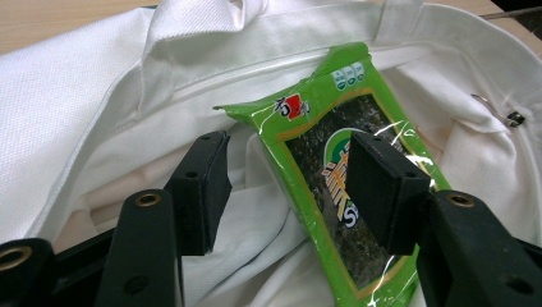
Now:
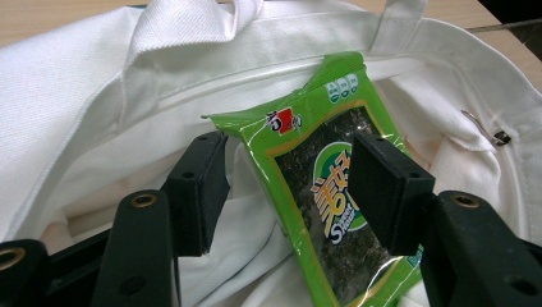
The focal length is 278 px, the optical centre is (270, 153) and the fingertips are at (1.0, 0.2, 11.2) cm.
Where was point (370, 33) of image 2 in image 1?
[373, 23]
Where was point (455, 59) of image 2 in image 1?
[461, 43]
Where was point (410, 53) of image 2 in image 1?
[415, 40]
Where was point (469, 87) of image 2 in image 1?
[478, 70]
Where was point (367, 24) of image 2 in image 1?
[370, 14]
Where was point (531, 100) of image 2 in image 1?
[541, 77]
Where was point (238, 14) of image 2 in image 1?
[245, 8]
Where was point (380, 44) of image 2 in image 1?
[384, 33]
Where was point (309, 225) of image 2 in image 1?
[322, 208]
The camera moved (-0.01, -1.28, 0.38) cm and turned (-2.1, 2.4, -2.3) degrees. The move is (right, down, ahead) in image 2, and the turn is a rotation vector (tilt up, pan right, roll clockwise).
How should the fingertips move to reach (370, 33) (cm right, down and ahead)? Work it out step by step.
Same point in image 1: (373, 23)
Lens distortion: small
Without the rotation = (373, 23) rotated by (2.1, -2.4, 2.3) degrees = (367, 16)
Disparity in y = 16 - 33 = -17 px
Pixels from centre = 16 - 153 = -137 px
Depth = (focal length × move down - pixels from centre × move ahead) / disparity = (278 × (-1.28) - (-137) × 0.38) / (-17) = (-355.84 - (-52.06)) / (-17) = -303.78 / (-17) = 17.9 cm
Right of the camera = (x - centre x) × depth / focal length = (370 - 270) × 17.9 / 278 = 6.4 cm
Down from the camera = (y - centre y) × depth / focal length = (33 - 153) × 17.9 / 278 = -7.7 cm
From the fingertips = (right, down, depth) - fingertips = (6.4, -7.7, 17.9) - (1.0, 0.2, 11.2) = (5.4, -7.9, 6.7) cm
Would closing now pinch that exact spot? no
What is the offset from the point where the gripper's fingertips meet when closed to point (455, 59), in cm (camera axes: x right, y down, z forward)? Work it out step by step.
Same point in image 1: (461, 43)
Lens distortion: small
Without the rotation = (461, 43) rotated by (2.1, -2.4, 2.3) degrees = (451, 42)
Disparity in y = 42 - 59 = -17 px
Pixels from centre = 42 - 153 = -111 px
Depth = (focal length × move down - pixels from centre × move ahead) / disparity = (278 × (-1.28) - (-111) × 0.38) / (-17) = (-355.84 - (-42.18)) / (-17) = -313.66 / (-17) = 18.5 cm
Right of the camera = (x - centre x) × depth / focal length = (455 - 270) × 18.5 / 278 = 12.3 cm
Down from the camera = (y - centre y) × depth / focal length = (59 - 153) × 18.5 / 278 = -6.3 cm
From the fingertips = (right, down, depth) - fingertips = (12.3, -6.3, 18.5) - (1.0, 0.2, 11.2) = (11.3, -6.5, 7.3) cm
Would closing now pinch that exact spot? no
